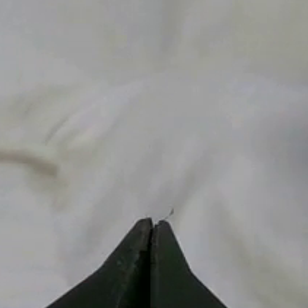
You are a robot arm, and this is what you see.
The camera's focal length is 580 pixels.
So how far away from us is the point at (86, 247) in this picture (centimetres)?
26.0 cm
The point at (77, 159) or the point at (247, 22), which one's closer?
The point at (247, 22)
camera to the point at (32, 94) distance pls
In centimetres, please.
22.7 cm
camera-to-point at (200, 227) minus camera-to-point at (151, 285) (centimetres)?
12.6 cm
